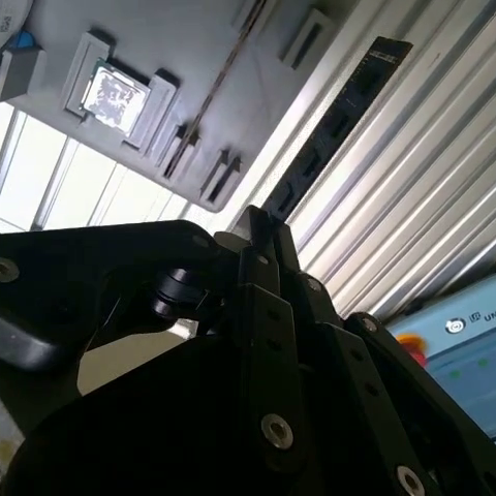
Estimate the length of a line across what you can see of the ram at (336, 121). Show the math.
Real size ≈ 6.9 cm
Opposite edges: (270, 213), (396, 40)
Size in the image = √((396 - 270)² + (213 - 40)²) = 214 px
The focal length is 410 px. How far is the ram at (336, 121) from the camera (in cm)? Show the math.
Distance from the camera = focal length × real size / size in the image = 410 × 6.9 / 214 = 13.2 cm
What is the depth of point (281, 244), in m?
0.134
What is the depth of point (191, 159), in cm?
30.0
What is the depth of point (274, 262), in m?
0.117
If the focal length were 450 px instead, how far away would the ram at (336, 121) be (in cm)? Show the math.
Distance from the camera = focal length × real size / size in the image = 450 × 6.9 / 214 = 14.5 cm
